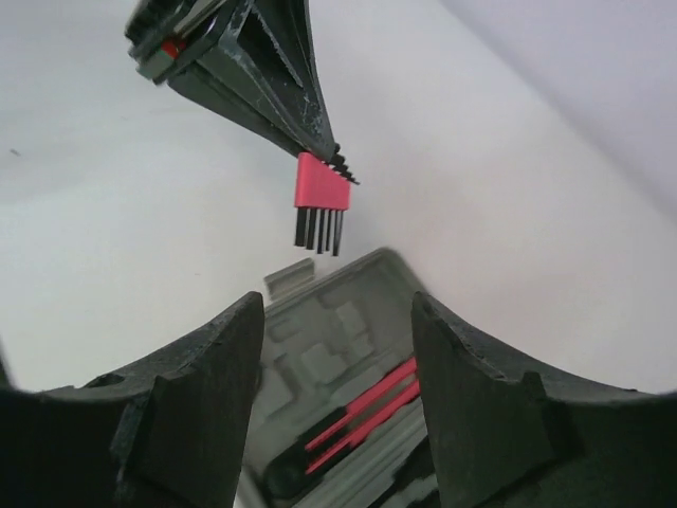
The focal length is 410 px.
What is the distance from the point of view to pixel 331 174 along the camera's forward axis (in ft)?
0.722

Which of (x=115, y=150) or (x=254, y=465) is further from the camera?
(x=115, y=150)

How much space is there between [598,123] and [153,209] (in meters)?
0.599

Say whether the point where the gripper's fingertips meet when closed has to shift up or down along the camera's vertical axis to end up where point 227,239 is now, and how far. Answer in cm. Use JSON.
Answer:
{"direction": "up", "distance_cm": 2.9}

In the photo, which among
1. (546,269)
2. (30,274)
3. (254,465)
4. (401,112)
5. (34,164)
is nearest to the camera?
(254,465)

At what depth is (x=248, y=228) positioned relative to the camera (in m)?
0.357

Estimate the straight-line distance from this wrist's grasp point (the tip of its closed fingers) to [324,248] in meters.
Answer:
0.083

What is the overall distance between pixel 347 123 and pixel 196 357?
16.45 inches

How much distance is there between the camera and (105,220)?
1.065 ft

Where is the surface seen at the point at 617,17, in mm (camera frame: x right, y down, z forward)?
(355, -304, 527)

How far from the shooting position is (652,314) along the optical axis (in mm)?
445

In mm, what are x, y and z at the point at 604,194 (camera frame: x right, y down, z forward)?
(347, -79, 540)

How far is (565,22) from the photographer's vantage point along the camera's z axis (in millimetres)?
575

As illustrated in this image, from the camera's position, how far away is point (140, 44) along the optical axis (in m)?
0.173

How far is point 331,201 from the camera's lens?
22.1cm

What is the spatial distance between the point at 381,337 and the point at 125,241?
215 millimetres

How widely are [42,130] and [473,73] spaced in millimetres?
544

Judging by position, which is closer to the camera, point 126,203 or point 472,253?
point 126,203

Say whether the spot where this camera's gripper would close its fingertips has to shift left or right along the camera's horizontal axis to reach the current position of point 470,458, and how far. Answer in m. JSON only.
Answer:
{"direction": "right", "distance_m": 0.029}

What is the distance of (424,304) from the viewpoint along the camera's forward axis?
0.425 feet

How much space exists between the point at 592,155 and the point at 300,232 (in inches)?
21.48

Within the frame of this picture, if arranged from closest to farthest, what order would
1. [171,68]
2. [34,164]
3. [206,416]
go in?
1. [206,416]
2. [171,68]
3. [34,164]

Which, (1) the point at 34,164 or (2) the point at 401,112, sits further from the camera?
(2) the point at 401,112

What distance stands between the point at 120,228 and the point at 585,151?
596mm

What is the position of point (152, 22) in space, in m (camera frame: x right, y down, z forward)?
(-0.077, -0.094, 0.166)

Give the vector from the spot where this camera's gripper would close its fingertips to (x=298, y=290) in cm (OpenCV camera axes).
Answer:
(-3.1, 1.1, 16.4)

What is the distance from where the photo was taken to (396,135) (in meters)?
0.479
